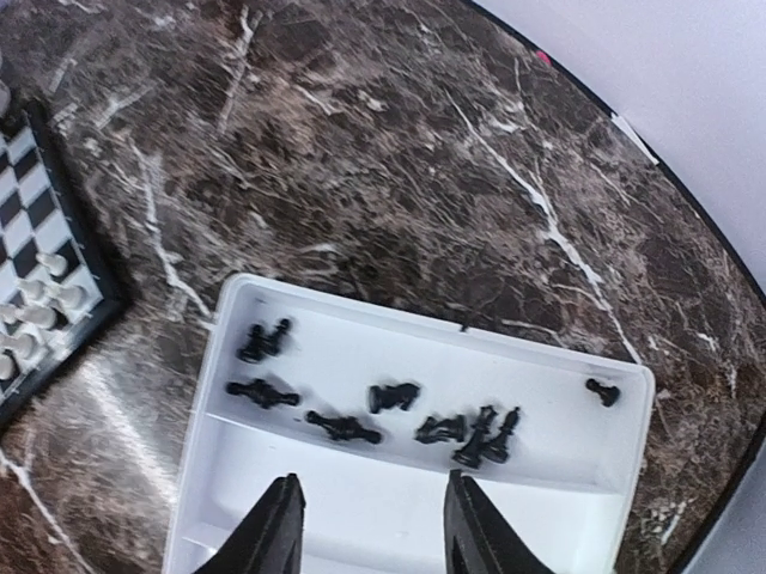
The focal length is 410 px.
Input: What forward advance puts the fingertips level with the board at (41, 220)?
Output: 0.193 m.
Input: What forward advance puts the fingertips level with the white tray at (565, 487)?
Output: 0.089 m.
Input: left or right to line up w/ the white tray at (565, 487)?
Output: Right.
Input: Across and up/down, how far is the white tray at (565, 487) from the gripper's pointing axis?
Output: 0.128 m right, 0.131 m down.
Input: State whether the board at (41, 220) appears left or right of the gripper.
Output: Left.
